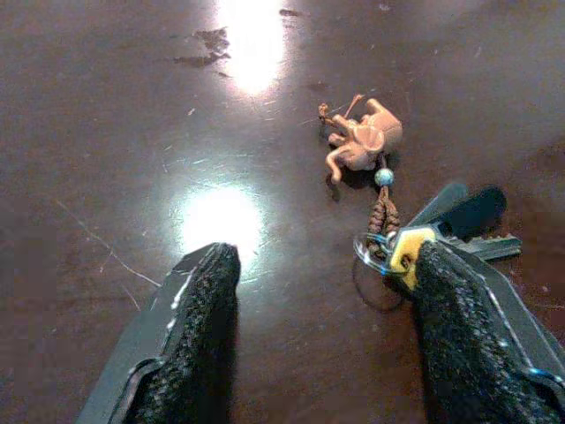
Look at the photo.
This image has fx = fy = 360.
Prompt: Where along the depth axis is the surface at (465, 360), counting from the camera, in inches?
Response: 2.9 in.

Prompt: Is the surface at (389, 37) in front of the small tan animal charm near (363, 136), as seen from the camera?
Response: Nope.

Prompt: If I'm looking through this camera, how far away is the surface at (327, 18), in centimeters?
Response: 19.6 cm.

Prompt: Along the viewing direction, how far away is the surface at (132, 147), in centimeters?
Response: 14.2 cm.

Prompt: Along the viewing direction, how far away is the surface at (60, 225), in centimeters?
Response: 12.3 cm.

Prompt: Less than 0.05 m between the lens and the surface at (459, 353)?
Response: Nope.

